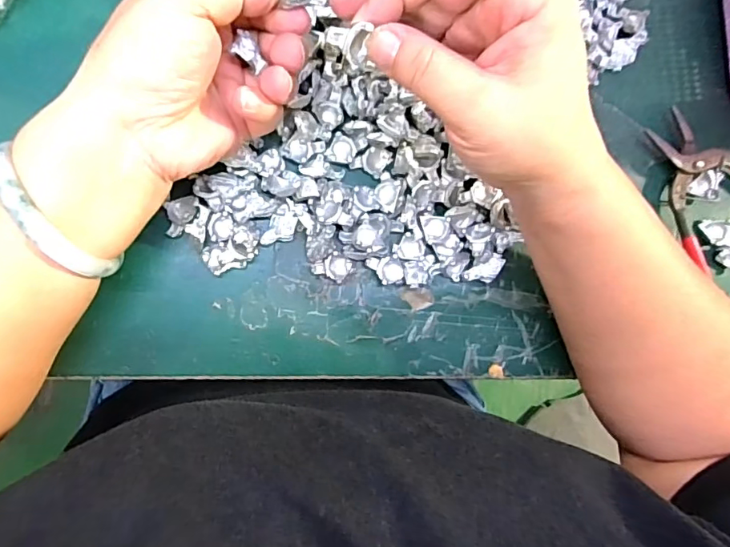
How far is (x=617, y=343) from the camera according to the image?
0.845ft

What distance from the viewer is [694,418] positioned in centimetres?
25.6

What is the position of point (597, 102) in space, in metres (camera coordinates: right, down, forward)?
(0.144, -0.106, 0.329)

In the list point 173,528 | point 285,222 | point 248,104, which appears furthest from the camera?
point 285,222

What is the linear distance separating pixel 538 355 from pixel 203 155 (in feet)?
0.746

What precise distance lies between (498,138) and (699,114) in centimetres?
22.0

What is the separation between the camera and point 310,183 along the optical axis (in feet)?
0.928

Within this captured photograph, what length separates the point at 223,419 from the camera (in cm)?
21.1

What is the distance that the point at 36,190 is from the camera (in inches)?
7.58

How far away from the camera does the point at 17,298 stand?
20.1 centimetres

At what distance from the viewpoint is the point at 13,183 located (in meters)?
0.191

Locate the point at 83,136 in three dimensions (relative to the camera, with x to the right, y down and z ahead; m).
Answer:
(-0.111, -0.054, 0.194)

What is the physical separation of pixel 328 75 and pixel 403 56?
79 mm

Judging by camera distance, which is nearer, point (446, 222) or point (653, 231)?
point (653, 231)

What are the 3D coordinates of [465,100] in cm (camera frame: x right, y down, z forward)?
(3.8, -6.7, 20.2)

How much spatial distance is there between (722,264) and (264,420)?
0.306m

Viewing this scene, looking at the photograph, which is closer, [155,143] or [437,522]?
[437,522]

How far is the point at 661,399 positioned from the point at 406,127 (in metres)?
0.192

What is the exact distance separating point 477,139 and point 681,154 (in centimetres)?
19.6

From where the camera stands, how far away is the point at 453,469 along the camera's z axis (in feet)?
0.688

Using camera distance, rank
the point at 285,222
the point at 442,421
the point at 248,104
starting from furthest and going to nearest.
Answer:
the point at 285,222, the point at 442,421, the point at 248,104

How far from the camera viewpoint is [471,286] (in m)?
0.308

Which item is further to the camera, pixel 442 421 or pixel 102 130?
pixel 442 421
